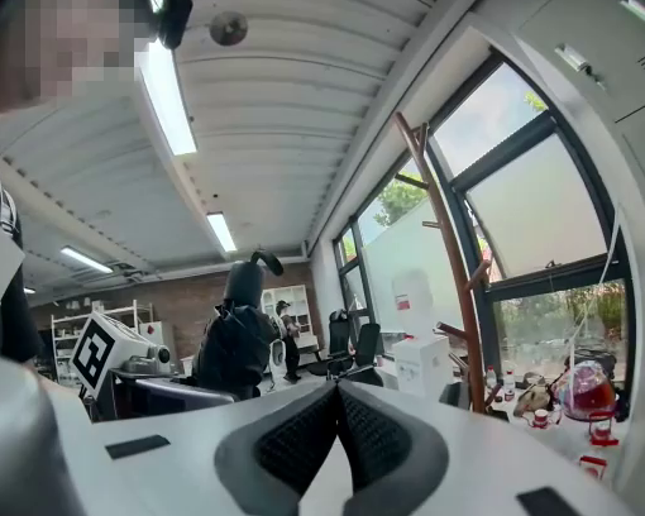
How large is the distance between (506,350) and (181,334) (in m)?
5.010

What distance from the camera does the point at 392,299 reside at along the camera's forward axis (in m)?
2.178

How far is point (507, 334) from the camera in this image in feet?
2.913

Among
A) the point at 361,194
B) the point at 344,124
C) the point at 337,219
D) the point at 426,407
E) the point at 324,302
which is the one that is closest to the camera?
the point at 426,407

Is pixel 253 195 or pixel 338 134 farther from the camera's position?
pixel 253 195

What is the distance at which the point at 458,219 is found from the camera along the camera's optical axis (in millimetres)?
1198

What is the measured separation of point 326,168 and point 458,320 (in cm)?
220.1

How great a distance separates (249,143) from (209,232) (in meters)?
1.512

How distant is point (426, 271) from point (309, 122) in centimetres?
180.1

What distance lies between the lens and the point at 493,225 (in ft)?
3.390

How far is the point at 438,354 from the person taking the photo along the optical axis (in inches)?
37.67

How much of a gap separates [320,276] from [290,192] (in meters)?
1.782

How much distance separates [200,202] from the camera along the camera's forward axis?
2316mm

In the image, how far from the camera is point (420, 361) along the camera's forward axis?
0.930 meters

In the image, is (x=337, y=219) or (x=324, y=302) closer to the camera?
(x=337, y=219)

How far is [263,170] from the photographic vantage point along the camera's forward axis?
2.154 metres

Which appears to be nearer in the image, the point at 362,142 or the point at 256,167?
the point at 362,142

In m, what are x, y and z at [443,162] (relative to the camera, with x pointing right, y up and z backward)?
(0.961, 0.817, -1.339)

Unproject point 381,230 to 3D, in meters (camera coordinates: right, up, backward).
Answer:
(0.738, 0.356, -2.359)

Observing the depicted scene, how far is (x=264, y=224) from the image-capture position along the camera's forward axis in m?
3.294

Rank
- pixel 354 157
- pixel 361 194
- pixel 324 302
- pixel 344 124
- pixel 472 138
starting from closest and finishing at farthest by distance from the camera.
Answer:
pixel 472 138 → pixel 344 124 → pixel 354 157 → pixel 361 194 → pixel 324 302

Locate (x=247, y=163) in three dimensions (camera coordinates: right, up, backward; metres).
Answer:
(-0.835, 1.052, -2.009)

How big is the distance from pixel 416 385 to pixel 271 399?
1.272 metres
